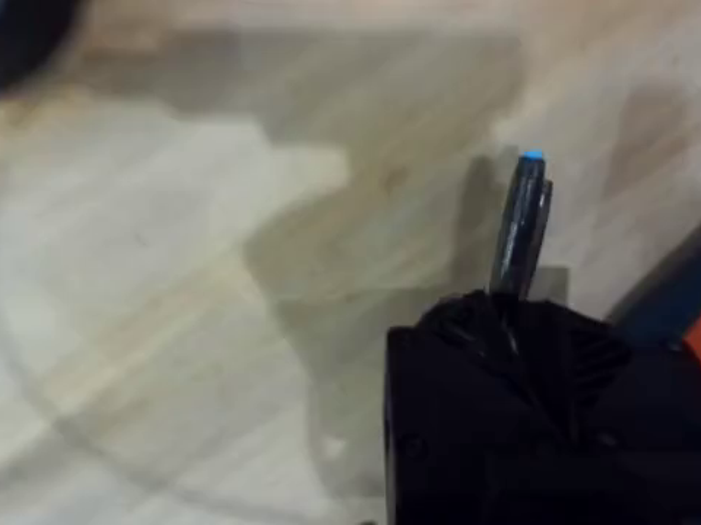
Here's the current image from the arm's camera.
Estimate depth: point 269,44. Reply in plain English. It's 19.7 cm away.
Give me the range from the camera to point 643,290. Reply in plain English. It's 22.6 cm away.
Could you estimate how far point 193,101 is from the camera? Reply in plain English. It's 19.9 cm away.
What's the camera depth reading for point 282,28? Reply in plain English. Looks like 19.6 cm.
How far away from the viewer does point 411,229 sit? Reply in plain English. Close to 21.5 cm.
